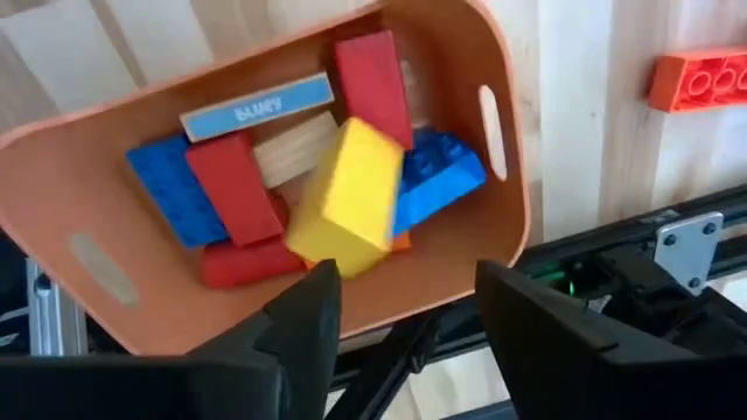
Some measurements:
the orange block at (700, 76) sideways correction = right by 182 millimetres
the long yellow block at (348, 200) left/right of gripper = left
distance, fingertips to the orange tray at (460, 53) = 116 millimetres
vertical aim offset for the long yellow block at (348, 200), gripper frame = up by 3 millimetres
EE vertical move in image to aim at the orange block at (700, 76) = up
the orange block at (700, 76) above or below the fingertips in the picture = above
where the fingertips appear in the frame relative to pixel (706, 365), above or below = above
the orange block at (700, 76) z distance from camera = 226 millimetres
